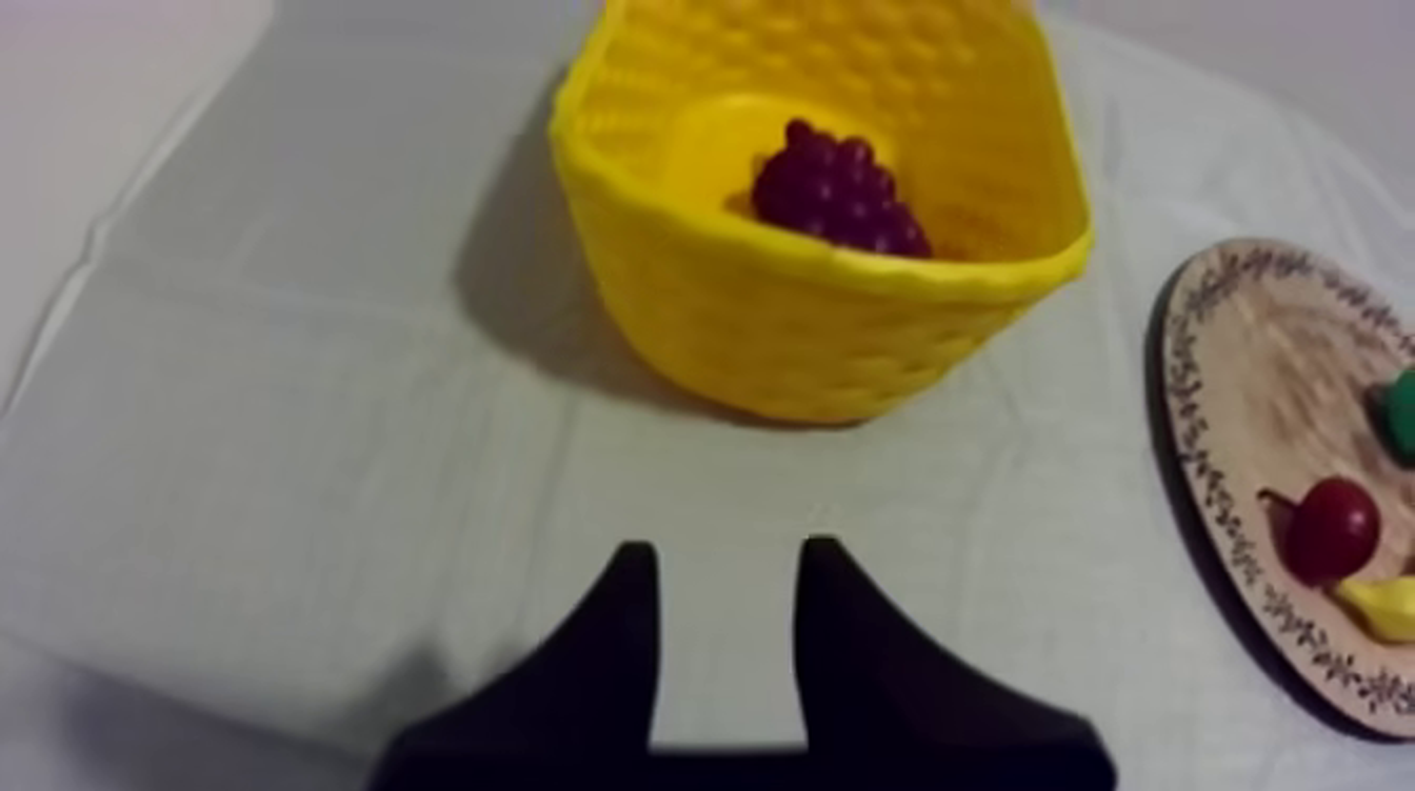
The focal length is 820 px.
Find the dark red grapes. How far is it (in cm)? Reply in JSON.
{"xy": [841, 188], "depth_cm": 34.4}
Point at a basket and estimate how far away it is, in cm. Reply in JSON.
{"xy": [822, 327], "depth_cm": 26.2}
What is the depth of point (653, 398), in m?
0.33
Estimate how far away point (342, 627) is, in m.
0.27
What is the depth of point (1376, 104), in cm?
52.7
